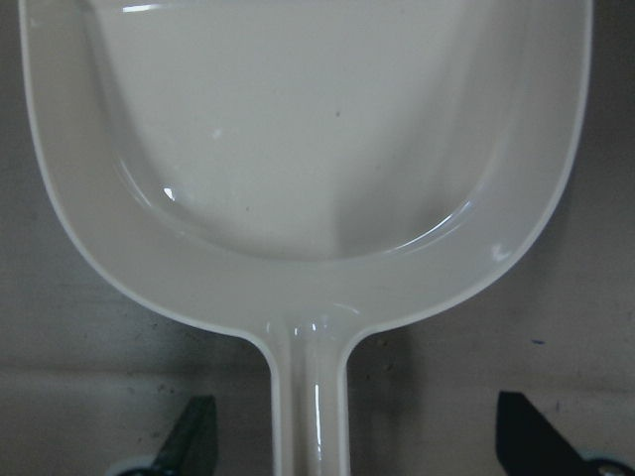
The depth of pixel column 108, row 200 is 225 millimeters.
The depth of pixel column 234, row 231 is 239 millimeters.
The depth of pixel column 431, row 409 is 256 millimeters.
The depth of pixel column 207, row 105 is 226 millimeters.
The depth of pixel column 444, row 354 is 250 millimeters.
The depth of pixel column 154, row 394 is 260 millimeters.
